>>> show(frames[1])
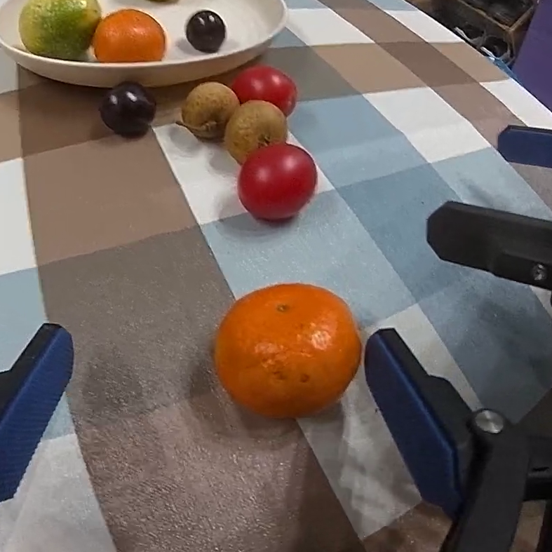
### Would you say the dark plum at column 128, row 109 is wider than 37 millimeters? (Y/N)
N.

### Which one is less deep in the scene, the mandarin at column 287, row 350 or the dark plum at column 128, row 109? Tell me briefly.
Should be the mandarin.

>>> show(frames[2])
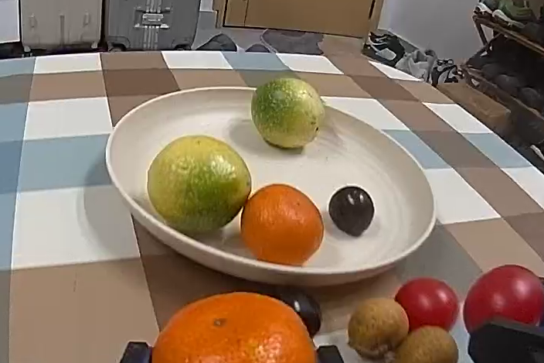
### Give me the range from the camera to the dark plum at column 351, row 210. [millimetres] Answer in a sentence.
I'd say 258 millimeters.

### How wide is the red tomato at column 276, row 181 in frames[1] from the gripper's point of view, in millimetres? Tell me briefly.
29 millimeters or so.

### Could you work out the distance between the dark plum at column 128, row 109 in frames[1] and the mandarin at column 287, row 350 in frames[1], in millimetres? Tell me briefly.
Roughly 134 millimeters in a straight line.

